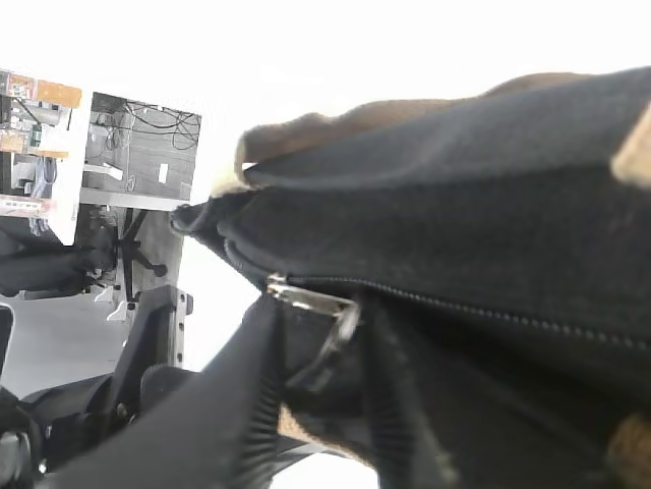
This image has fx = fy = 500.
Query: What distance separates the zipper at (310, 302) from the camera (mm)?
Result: 111 millimetres
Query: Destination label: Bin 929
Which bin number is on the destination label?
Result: The destination label says bin 929.
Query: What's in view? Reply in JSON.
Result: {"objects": ["dark zippered fabric item with tan parts", "metal zipper pull", "black gripper", "white surface", "desk", "cables", "black office chair"]}
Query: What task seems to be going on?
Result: Working a zipper with a gripper
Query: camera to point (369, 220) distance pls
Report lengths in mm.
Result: 99 millimetres
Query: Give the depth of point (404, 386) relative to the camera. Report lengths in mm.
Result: 79 millimetres
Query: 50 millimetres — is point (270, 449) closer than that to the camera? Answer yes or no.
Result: no
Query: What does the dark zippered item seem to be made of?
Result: It seems to be made of dark fabric with tan parts.
